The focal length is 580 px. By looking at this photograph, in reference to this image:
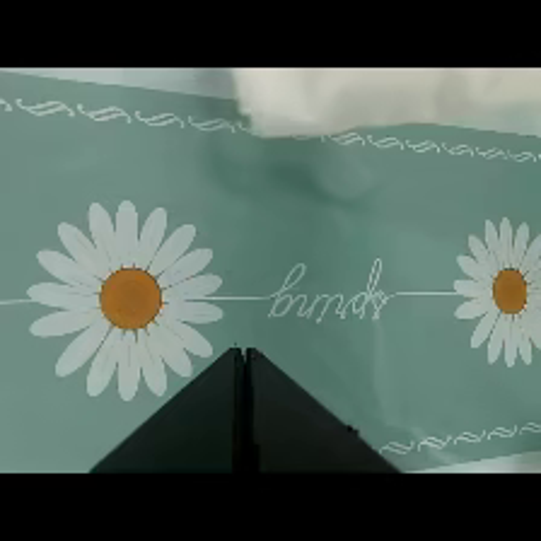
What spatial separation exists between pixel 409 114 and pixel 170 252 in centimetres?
22.2

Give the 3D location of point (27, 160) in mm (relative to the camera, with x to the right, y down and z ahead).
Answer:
(-131, -70, 338)

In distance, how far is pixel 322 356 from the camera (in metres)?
0.411

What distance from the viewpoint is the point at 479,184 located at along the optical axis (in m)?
0.477

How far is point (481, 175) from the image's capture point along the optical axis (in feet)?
1.570

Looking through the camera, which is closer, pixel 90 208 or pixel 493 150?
pixel 90 208

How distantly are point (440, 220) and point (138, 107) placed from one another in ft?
0.814

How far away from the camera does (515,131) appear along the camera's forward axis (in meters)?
0.495

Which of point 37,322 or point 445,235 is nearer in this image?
point 37,322

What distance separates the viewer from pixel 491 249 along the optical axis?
0.481 meters

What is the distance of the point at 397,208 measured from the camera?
17.46 inches

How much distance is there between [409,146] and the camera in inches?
17.74

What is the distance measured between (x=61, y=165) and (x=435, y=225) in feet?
0.928

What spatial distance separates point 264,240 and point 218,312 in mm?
60

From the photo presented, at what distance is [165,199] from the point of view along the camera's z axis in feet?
1.215

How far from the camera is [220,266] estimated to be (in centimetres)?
38.3

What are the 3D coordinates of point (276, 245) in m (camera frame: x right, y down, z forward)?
(0.017, -0.024, 0.401)

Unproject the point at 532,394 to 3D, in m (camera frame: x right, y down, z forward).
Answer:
(0.238, 0.098, 0.492)

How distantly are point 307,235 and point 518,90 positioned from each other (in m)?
0.244

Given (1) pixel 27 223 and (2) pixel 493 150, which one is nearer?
(1) pixel 27 223

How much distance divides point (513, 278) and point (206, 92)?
0.298 m
